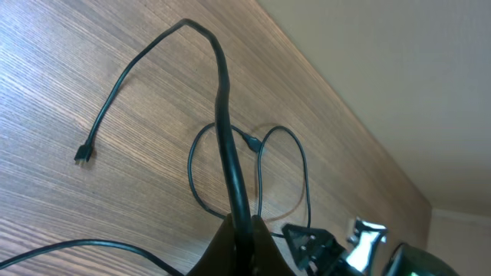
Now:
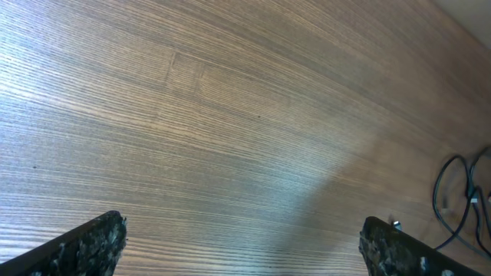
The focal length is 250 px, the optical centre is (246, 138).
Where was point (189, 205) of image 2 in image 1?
[189, 247]
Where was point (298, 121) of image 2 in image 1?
[276, 196]
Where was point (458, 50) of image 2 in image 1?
[384, 167]
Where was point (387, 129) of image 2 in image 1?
[335, 215]
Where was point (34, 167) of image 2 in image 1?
[92, 192]
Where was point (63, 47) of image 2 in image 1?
[142, 113]
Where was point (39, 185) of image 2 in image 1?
[91, 207]
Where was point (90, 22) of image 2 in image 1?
[163, 101]
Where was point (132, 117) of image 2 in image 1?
[169, 170]
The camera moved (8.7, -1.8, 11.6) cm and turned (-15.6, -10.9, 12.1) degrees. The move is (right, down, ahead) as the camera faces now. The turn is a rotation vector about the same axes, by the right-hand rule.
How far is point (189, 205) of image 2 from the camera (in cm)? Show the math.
Match in image 1: (189, 247)
Lens distortion: small
Without the rotation = (189, 247) rotated by (15.6, 10.9, -12.1) degrees = (255, 176)
Disparity in x = 255 - 189 = 66 px
Pixels from centre = 255 - 246 = 9 px
Depth = (focal length * move right - pixels from centre * move ahead) / disparity = (250 * 8.7 - 9 * 11.6) / 66 = (2175 - 104.4) / 66 = 2070.6 / 66 = 31.4 cm
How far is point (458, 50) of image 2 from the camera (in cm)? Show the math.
Match in image 1: (384, 167)
Lens distortion: small
Without the rotation = (384, 167) rotated by (15.6, 10.9, -12.1) degrees = (454, 58)
Disparity in y = 58 - 50 = 8 px, too small to triangulate
Estimated depth ≈ 52.7 cm
